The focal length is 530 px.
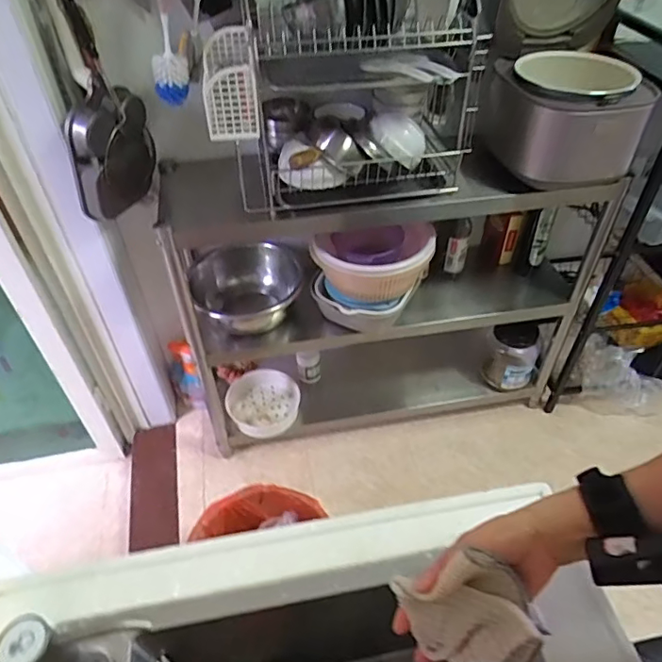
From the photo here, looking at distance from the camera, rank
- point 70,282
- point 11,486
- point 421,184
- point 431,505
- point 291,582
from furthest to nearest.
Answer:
point 11,486
point 70,282
point 421,184
point 431,505
point 291,582

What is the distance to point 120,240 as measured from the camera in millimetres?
1357

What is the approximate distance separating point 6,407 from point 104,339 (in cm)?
38.8

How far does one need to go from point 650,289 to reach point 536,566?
1.89 metres

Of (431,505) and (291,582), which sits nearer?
(291,582)

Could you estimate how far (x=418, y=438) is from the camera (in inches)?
66.09

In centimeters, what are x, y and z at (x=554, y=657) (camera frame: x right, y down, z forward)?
(21.2, 31.0, 50.5)

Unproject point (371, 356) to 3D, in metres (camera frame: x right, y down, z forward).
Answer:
(0.126, 0.081, 1.672)

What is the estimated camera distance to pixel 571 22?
1.23 m

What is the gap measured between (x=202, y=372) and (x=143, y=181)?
48.6 cm

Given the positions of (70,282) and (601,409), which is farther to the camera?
(601,409)

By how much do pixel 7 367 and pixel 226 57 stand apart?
0.98m

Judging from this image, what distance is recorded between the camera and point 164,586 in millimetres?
536

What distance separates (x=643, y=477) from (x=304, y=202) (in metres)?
0.80

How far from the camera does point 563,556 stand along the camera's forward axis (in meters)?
0.44

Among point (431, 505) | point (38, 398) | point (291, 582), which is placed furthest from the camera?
point (38, 398)

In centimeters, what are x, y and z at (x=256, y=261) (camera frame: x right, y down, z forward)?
(-19.6, -18.3, 140.9)

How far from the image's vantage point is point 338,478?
159.7 centimetres

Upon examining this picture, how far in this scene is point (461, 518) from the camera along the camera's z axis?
594 millimetres

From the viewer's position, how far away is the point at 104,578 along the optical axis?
54.2cm

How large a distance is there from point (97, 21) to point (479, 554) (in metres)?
1.18

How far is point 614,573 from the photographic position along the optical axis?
1.290ft

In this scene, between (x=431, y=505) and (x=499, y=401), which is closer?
(x=431, y=505)
